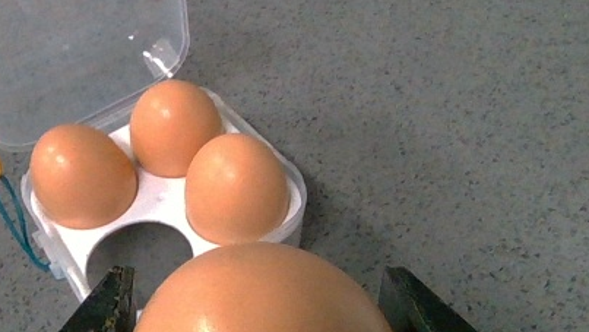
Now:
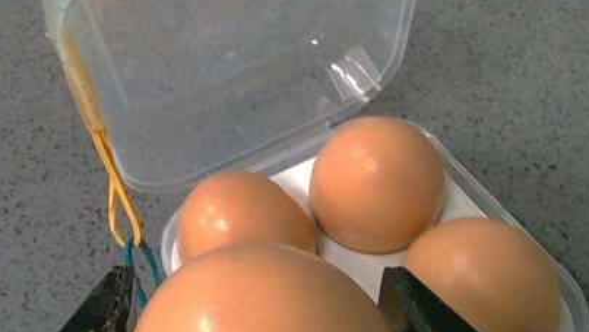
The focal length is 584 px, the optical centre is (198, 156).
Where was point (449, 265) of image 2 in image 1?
[212, 164]
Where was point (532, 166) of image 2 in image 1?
[301, 119]
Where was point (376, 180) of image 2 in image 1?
[168, 119]
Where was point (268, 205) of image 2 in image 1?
[94, 143]
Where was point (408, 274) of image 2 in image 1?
on the gripper
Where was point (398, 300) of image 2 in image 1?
on the gripper
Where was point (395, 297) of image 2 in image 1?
on the gripper
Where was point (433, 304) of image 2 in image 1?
on the gripper
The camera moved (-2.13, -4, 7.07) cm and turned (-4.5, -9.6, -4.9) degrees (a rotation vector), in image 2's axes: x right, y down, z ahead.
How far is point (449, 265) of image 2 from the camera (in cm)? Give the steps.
In image 1: (212, 164)
Lens distortion: small
Without the rotation = (212, 164) rotated by (4.5, 9.6, 4.9) degrees = (313, 123)
Shift in y = 123 - 265 = -142 px
Pixels from centre = 123 - 156 = -33 px
Depth = (focal length * move down - pixels from centre * move ahead) / shift = (584 * (-4) - (-33) * 7.07) / (-142) = (-2336 - (-233.31)) / (-142) = -2102.69 / (-142) = 14.8 cm
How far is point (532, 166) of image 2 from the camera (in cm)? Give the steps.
In image 1: (301, 119)
Lens distortion: small
Without the rotation = (301, 119) rotated by (4.5, 9.6, 4.9) degrees = (412, 84)
Shift in x = 412 - 532 = -120 px
Pixels from centre = 412 - 198 = 214 px
Depth = (focal length * move right - pixels from centre * move ahead) / shift = (584 * (-2.13) - 214 * 7.07) / (-120) = (-1243.92 - 1512.98) / (-120) = -2756.9 / (-120) = 23.0 cm
